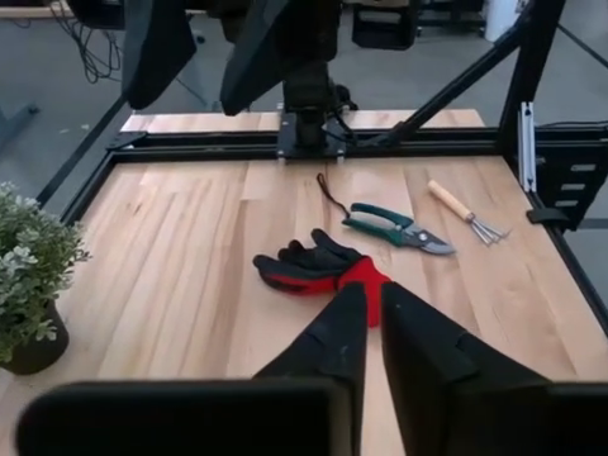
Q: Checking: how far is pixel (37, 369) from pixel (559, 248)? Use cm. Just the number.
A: 68.5
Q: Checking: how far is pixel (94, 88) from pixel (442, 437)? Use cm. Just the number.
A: 362.2
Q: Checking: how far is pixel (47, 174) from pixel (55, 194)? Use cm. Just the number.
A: 22.6
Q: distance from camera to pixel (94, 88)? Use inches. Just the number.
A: 124.0
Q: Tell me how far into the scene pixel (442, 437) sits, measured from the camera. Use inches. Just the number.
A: 2.3
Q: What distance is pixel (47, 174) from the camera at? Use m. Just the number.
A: 2.361
